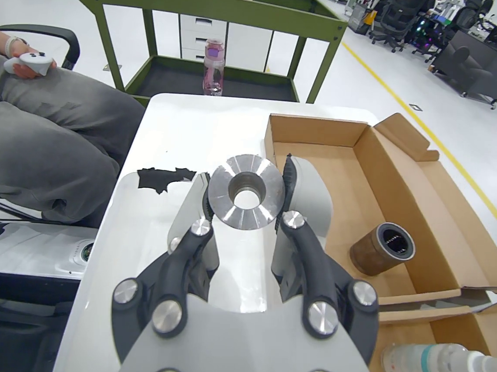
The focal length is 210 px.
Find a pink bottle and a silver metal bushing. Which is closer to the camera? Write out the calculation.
Pink bottle: pixel (214, 62), depth ≈ 73.4 cm
Silver metal bushing: pixel (246, 172), depth ≈ 11.3 cm
Compare the depths: 11.3 < 73.4
Answer: silver metal bushing
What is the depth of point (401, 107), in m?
2.048
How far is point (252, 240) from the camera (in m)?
0.315
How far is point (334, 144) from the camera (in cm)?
46.8
